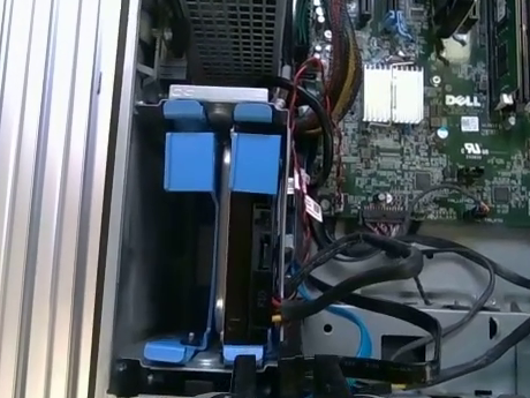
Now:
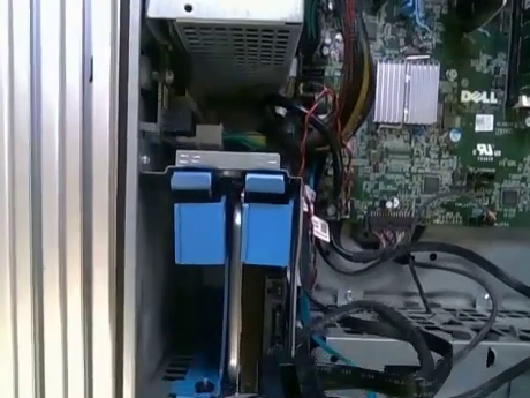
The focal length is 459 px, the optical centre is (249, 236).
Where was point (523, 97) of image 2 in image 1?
[504, 96]
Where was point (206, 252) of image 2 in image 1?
[195, 180]
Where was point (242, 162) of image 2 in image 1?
[232, 95]
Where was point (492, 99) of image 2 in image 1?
[475, 103]
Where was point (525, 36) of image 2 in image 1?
[500, 44]
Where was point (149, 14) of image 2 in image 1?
out of view
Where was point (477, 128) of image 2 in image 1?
[463, 129]
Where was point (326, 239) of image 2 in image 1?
[319, 219]
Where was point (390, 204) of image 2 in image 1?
[382, 198]
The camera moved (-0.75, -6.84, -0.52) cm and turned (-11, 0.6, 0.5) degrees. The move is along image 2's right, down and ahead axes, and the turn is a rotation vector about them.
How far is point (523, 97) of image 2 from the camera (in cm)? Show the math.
In image 1: (504, 96)
Lens distortion: small
Corrected for the turn = (504, 96) rotated by (11, -0.6, -0.5) degrees = (517, -9)
Shift in y = -9 - 97 = -106 px
Pixels from centre = -9 - 236 = -245 px
Depth = (focal length * move down - pixels from centre * move ahead) / shift = (459 * (-6.84) - (-245) * (-0.52)) / (-106) = (-3139.56 - 127.4) / (-106) = -3266.96 / (-106) = 30.8 cm
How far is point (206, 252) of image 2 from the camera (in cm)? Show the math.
In image 1: (195, 180)
Lens distortion: small
Corrected for the turn = (195, 180) rotated by (11, -0.6, -0.5) degrees = (187, 88)
Shift in y = 88 - 252 = -164 px
Pixels from centre = 88 - 236 = -148 px
Depth = (focal length * move down - pixels from centre * move ahead) / shift = (459 * (-6.84) - (-148) * (-0.52)) / (-164) = (-3139.56 - 76.96) / (-164) = -3216.52 / (-164) = 19.6 cm
